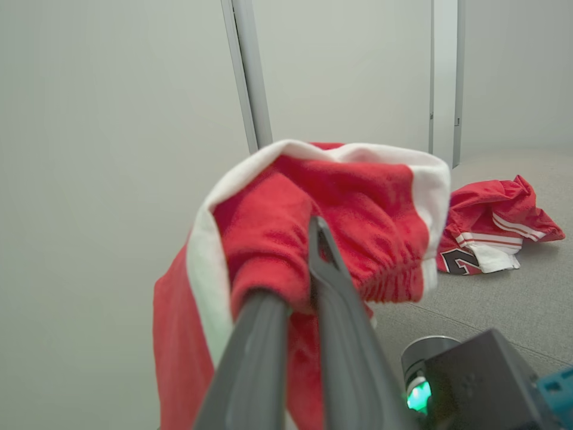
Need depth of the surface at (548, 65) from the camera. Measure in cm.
The surface at (548, 65) is at a depth of 95.5cm.
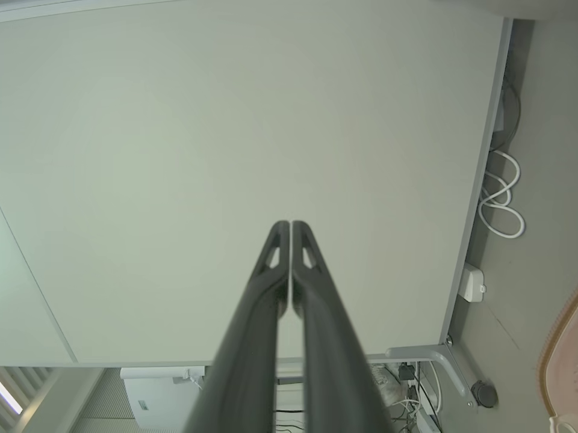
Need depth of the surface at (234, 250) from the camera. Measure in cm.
The surface at (234, 250) is at a depth of 74.3cm.
